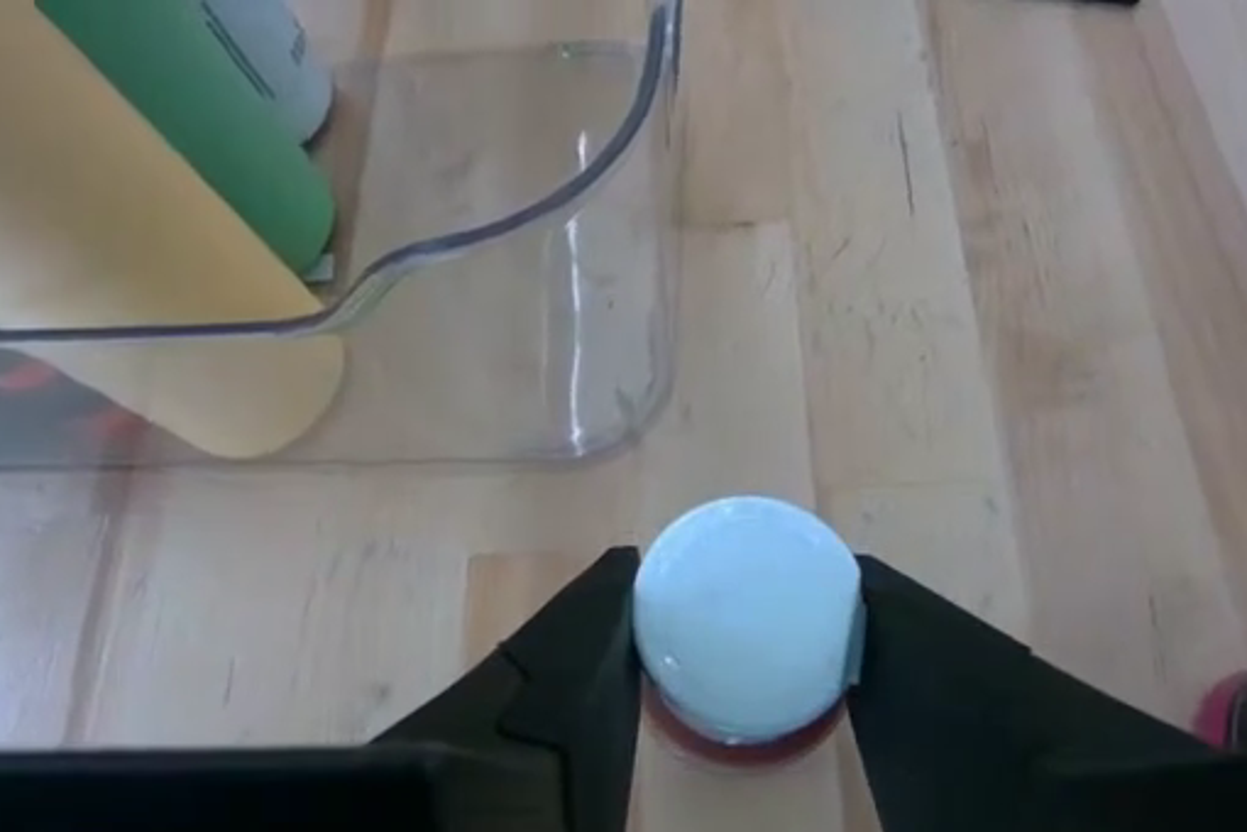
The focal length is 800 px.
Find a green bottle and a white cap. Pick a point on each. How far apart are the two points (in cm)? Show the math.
Green bottle: at (140, 37), depth ≈ 16.5 cm
White cap: at (749, 573), depth ≈ 9.0 cm
Offset in the image plane ≈ 15.7 cm
Depth offset = 16.5 - 9.0 = 7.5 cm
Straight-line distance = √(offset in the image plane² + depth offset²) = √(15.7² + 7.5²) = 17.4 cm
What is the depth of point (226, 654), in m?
0.198
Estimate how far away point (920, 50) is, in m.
0.244
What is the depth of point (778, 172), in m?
0.233
